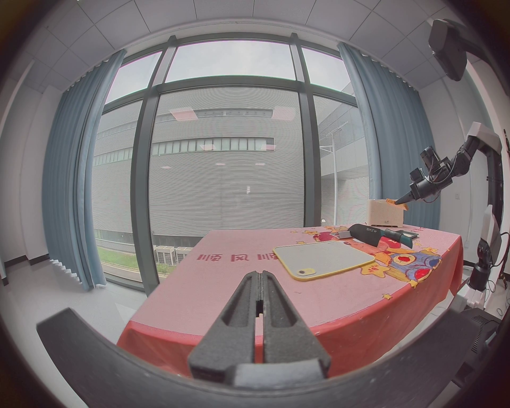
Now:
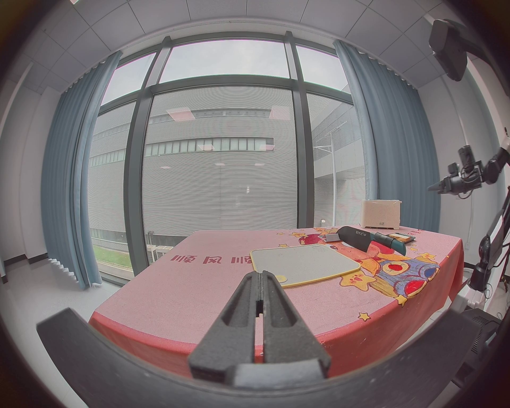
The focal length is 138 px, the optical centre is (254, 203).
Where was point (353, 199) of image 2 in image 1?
[357, 198]
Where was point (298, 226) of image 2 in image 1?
[305, 225]
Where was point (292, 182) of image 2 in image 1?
[296, 182]
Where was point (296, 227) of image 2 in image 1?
[303, 226]
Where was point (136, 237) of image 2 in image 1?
[143, 237]
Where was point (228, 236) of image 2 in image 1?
[244, 234]
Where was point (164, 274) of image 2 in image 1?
[196, 274]
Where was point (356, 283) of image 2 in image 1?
[374, 272]
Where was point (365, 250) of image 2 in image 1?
[375, 245]
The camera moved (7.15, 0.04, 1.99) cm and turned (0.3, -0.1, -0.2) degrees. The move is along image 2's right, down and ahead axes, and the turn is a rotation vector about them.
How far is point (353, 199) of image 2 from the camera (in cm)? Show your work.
Same point in image 1: (357, 198)
Lens distortion: too large to triangulate
Depth ≈ 118.8 cm
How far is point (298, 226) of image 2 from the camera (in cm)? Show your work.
Same point in image 1: (305, 225)
Lens distortion: small
With the camera's turn undone = (305, 225) rotated by (-0.3, 0.1, 0.2) degrees = (305, 226)
Shift in x = 305 - 298 = 7 px, too small to triangulate
Depth ≈ 114.8 cm
